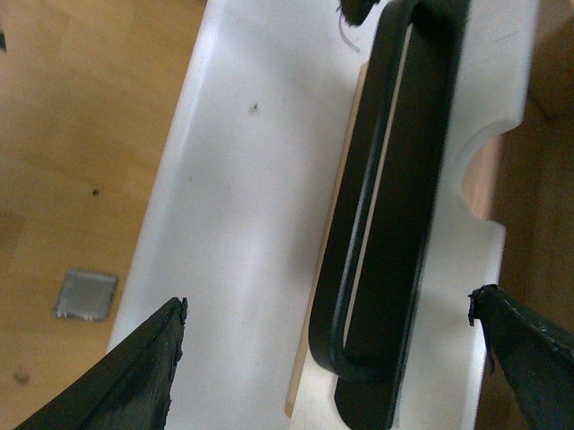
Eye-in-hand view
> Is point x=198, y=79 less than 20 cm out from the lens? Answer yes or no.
no
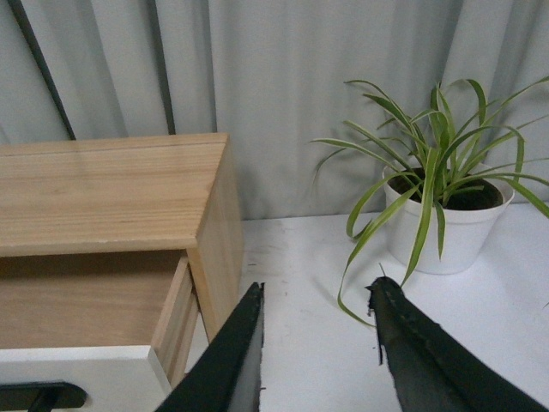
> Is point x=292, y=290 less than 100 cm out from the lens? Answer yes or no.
yes
